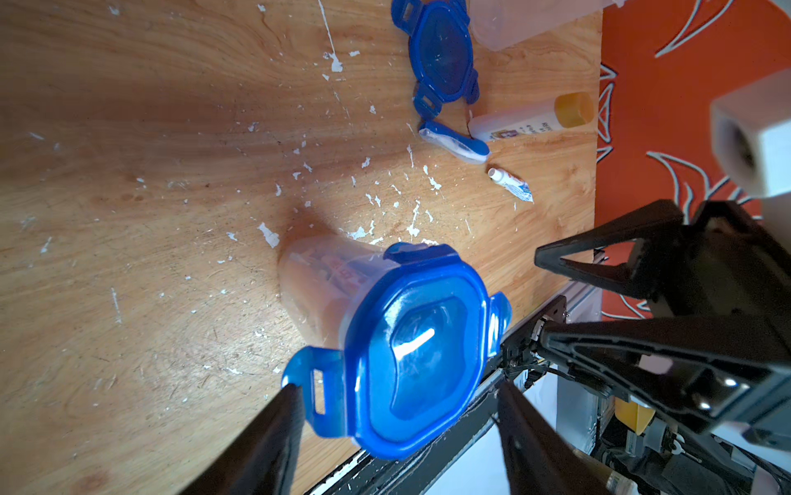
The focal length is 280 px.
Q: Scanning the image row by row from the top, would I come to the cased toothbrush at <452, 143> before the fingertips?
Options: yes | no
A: yes
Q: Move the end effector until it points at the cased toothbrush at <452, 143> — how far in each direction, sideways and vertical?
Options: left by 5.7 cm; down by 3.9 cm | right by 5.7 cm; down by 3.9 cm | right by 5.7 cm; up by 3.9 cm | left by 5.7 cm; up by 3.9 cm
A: right by 5.7 cm; up by 3.9 cm
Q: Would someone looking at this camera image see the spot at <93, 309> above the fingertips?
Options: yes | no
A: yes
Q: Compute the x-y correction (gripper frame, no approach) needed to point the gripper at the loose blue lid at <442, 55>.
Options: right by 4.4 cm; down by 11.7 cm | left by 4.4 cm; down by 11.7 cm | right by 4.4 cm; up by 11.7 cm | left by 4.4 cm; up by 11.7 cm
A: right by 4.4 cm; up by 11.7 cm
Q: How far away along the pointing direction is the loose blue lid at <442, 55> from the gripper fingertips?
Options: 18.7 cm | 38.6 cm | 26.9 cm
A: 26.9 cm
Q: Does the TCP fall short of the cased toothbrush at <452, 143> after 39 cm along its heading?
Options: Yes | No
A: No
